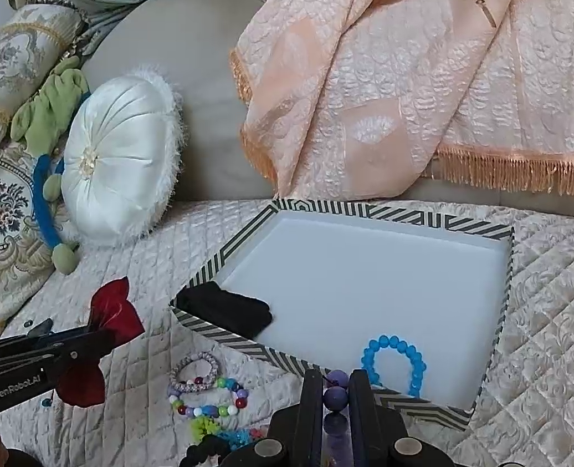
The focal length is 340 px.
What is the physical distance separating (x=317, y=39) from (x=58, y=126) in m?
0.752

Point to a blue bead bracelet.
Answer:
[394,358]

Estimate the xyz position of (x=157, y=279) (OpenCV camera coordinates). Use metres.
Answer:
(-0.202, 0.065, 0.502)

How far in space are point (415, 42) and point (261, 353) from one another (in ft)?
1.397

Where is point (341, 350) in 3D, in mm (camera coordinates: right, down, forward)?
(49, 105, 293)

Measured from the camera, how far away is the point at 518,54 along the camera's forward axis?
0.306 meters

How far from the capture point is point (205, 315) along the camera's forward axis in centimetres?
34.5

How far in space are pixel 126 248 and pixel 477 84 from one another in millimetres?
655

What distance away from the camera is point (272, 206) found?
0.503 meters

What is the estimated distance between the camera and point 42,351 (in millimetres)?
166

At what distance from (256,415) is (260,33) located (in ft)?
1.866

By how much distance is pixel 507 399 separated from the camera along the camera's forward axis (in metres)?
0.202

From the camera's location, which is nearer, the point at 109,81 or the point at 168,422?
the point at 168,422

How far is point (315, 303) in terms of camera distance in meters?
0.352

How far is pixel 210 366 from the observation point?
0.322 m

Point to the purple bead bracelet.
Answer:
[337,387]

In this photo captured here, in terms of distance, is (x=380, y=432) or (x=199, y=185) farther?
(x=199, y=185)

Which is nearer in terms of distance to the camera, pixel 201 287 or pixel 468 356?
pixel 468 356

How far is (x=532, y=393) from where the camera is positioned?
0.195 m
